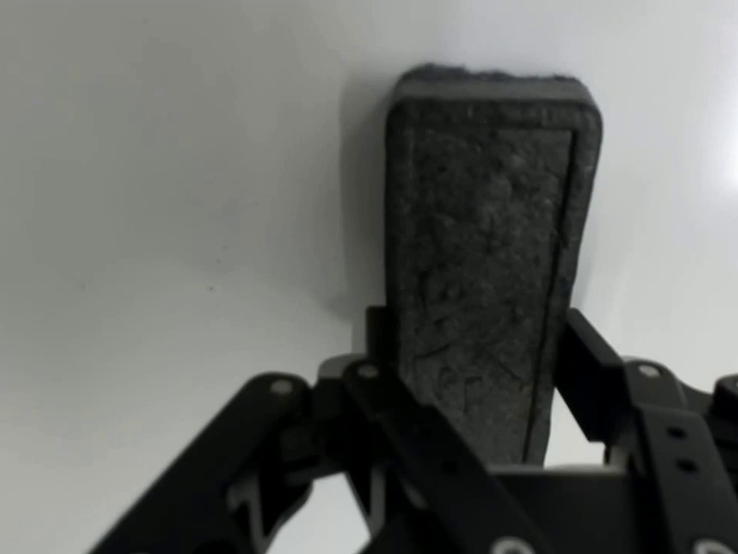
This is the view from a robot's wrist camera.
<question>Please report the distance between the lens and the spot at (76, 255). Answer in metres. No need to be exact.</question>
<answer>Roughly 0.17 metres</answer>
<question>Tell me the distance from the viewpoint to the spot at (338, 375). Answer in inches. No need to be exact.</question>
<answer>Roughly 5 inches</answer>
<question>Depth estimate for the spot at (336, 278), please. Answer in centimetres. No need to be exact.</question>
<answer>Roughly 17 centimetres</answer>
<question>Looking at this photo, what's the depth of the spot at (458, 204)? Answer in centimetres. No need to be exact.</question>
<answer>Roughly 13 centimetres</answer>
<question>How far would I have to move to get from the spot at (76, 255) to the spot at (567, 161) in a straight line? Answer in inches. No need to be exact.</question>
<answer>Roughly 6 inches</answer>
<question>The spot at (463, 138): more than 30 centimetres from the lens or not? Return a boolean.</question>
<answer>False</answer>
